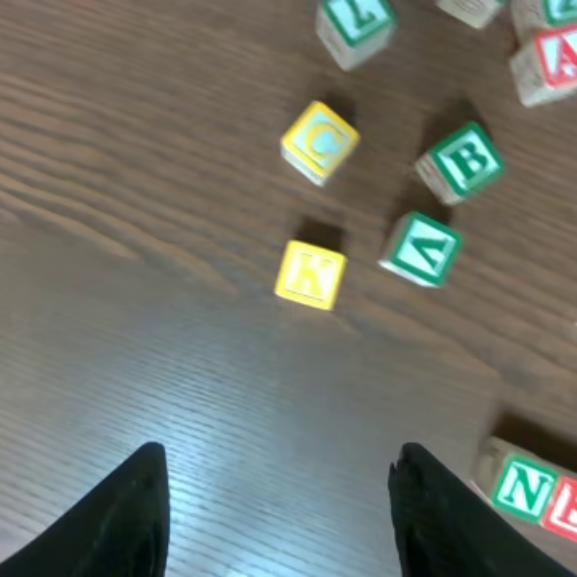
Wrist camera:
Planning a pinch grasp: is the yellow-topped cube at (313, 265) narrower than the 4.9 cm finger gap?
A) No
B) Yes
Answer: B
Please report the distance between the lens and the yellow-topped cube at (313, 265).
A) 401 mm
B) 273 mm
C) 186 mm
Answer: B
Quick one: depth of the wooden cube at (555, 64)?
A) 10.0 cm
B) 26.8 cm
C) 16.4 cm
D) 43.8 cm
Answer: B
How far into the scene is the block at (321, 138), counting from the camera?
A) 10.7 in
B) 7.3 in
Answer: A
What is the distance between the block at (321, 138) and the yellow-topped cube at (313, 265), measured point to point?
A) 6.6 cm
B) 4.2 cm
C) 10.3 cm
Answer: A
